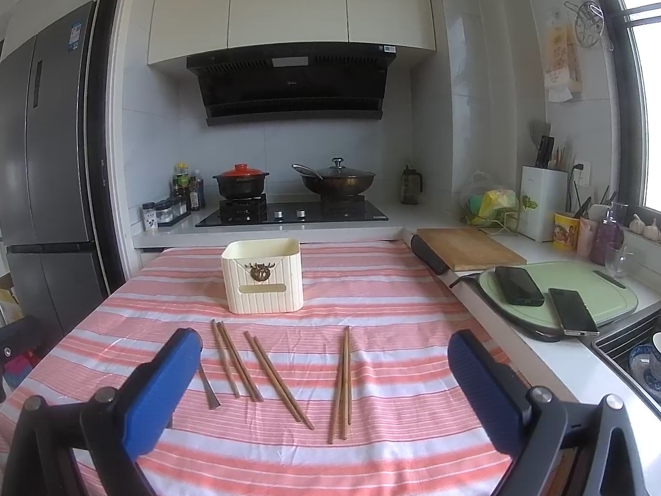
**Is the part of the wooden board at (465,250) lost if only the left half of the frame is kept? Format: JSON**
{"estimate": "yes"}

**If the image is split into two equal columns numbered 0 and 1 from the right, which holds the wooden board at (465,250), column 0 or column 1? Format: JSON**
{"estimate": "column 0"}

